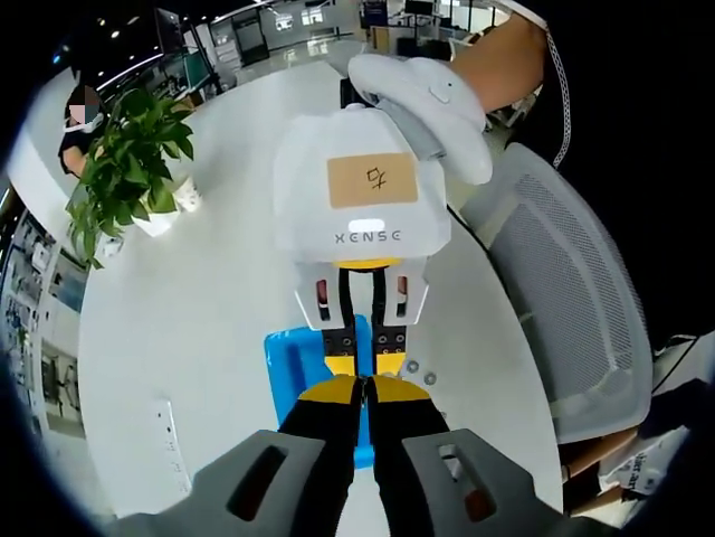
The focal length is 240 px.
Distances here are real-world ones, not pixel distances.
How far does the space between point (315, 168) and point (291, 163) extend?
0.01 metres

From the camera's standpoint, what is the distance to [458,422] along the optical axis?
0.756ft

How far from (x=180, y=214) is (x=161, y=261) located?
0.13 metres

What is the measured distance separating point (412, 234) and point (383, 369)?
0.12 meters

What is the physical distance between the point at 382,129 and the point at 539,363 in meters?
0.38

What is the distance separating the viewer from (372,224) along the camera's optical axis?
0.211 feet

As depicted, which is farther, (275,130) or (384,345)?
(275,130)

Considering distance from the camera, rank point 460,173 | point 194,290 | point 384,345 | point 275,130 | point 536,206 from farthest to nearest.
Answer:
point 275,130 → point 194,290 → point 536,206 → point 384,345 → point 460,173

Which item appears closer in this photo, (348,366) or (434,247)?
(434,247)

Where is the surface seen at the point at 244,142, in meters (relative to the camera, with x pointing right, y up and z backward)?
(-0.345, 0.370, -0.556)

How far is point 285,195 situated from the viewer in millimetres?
68

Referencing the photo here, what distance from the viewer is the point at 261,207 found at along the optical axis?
41.5cm

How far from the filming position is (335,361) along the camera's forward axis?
15.6 centimetres

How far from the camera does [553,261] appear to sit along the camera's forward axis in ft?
0.84

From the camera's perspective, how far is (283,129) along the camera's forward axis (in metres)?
0.56

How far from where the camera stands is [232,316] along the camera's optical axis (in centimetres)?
31.8

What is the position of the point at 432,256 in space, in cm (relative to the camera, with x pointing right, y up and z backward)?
(10.5, 1.9, -33.9)

